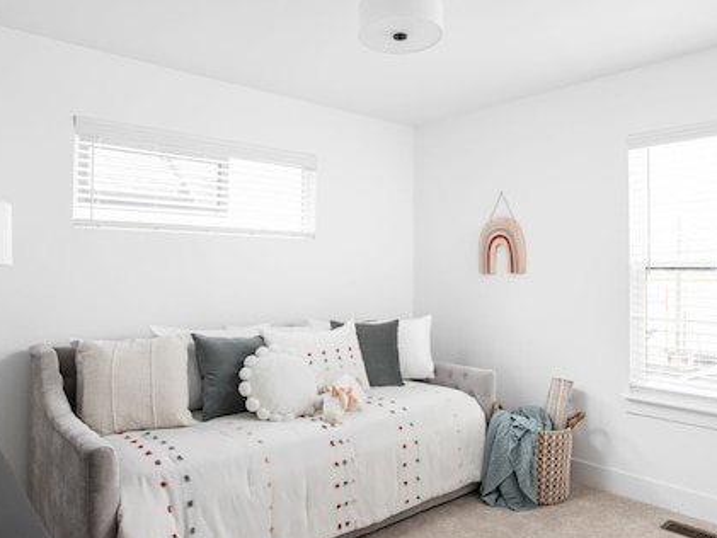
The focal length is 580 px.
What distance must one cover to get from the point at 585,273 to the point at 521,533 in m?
1.59

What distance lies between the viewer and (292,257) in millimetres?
3987

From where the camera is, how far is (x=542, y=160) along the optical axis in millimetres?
3786

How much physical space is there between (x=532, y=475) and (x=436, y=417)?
63 centimetres

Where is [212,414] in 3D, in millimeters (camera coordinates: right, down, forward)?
(-717, 721, 2907)

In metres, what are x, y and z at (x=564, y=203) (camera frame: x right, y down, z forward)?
(1.31, -0.41, 3.66)

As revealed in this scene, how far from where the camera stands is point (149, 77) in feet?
11.2

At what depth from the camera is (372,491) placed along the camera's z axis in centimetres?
281

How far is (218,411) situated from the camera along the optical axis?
292cm

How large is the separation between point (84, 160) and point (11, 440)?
1.46 m

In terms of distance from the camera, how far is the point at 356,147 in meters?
4.37

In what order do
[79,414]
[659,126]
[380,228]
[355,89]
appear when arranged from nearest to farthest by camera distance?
[79,414]
[659,126]
[355,89]
[380,228]

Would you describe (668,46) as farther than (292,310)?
No

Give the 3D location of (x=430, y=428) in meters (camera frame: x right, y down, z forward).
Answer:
(0.39, 0.87, 3.12)

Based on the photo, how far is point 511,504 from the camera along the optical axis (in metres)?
3.17

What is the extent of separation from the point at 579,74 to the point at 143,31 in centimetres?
240

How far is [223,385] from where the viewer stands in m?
2.96

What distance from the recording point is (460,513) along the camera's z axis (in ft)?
10.3

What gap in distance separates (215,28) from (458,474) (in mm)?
2648

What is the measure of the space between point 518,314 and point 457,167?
121 cm

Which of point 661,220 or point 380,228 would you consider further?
point 380,228

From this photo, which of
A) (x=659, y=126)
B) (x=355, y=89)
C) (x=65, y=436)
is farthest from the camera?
(x=355, y=89)

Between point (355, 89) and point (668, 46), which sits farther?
point (355, 89)
